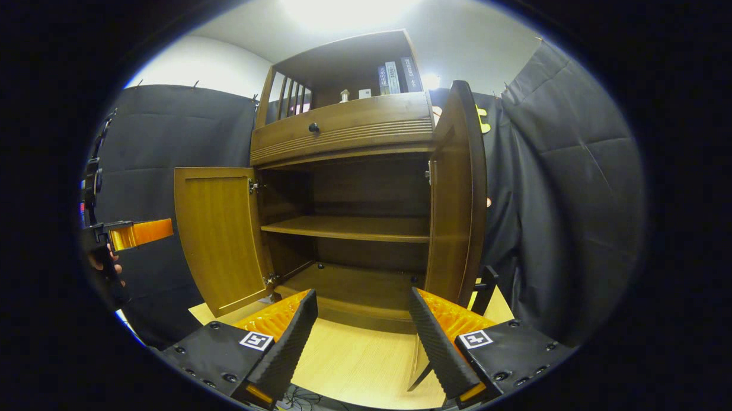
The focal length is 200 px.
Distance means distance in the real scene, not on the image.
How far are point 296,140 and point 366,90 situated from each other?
0.373 metres

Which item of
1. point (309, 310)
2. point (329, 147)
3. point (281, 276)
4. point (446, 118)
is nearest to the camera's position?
point (309, 310)

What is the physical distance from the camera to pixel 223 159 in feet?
3.467

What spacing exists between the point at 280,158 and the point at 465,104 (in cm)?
50.6

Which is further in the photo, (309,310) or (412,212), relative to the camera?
(412,212)

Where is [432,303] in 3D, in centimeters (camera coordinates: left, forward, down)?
(-4.8, 11.1, 7.8)

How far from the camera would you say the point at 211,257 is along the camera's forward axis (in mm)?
408

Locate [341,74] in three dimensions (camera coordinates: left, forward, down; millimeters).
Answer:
(105, 658, -673)

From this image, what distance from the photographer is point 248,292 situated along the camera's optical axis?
0.511 m

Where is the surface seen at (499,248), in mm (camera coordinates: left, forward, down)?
(-847, 955, 297)

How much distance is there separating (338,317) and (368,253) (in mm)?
357

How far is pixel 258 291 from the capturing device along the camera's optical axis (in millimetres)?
551

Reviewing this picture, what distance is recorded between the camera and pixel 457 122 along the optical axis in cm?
13.5

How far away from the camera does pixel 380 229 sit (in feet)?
1.623

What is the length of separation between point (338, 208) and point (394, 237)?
440mm

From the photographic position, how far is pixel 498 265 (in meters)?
0.943

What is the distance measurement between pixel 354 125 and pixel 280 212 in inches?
18.53

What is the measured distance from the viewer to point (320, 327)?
50.0 cm

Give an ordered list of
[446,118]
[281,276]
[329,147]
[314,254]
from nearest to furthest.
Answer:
[446,118] < [329,147] < [281,276] < [314,254]

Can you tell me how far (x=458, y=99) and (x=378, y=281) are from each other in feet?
2.378

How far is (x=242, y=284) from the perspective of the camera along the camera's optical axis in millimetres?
492

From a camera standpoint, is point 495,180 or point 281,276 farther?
point 495,180

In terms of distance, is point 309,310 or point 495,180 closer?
point 309,310
